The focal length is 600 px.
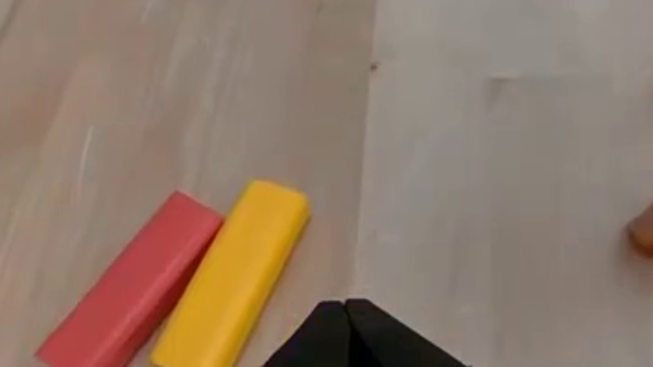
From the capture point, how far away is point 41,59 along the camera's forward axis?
28.5 cm

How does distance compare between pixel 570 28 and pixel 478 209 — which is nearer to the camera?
pixel 478 209

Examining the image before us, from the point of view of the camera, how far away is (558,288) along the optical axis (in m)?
0.199

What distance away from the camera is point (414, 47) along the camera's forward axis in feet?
0.871

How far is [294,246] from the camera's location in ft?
0.706

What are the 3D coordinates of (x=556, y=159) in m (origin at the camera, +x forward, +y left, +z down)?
(0.227, -0.084, -0.008)

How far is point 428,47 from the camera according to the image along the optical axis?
0.868 feet

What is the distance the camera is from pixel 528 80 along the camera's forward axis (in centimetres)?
24.9

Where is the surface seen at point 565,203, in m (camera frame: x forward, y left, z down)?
(0.216, -0.084, 0.008)

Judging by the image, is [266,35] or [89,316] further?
[266,35]

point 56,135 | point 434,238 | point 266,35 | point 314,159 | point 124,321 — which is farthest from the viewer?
point 266,35

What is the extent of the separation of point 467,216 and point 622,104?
7.9cm

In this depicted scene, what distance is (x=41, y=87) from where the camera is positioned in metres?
0.275

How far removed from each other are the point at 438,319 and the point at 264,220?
0.067m

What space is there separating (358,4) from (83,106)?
135mm

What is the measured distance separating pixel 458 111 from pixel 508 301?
8.2cm

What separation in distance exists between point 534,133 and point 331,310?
0.529 ft

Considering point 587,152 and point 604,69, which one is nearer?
point 587,152

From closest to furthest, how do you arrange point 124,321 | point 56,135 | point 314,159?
1. point 124,321
2. point 314,159
3. point 56,135

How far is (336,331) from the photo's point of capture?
8.9 cm

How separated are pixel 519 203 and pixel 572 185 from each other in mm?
21

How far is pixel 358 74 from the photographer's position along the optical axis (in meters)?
0.260

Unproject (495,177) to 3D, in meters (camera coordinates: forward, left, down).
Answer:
(0.225, -0.062, -0.002)
